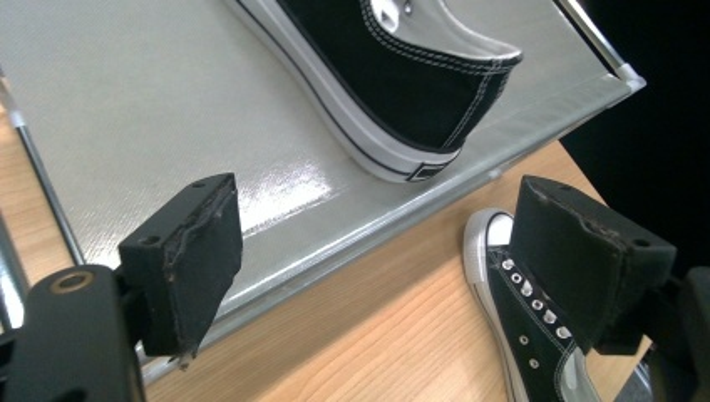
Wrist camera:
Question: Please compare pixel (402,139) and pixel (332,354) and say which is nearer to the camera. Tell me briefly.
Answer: Pixel (402,139), by the look of it.

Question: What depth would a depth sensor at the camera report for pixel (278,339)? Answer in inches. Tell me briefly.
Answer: About 12.8 inches.

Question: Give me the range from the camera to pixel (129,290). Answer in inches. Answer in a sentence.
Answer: It's 2.7 inches away.

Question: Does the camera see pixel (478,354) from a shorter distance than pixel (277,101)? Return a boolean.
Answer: False

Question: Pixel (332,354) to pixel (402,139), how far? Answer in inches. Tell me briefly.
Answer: Just about 9.6 inches.

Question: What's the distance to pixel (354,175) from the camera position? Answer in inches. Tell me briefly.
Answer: Looks like 7.4 inches.

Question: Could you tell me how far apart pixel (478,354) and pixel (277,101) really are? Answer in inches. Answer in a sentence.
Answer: My estimate is 13.4 inches.

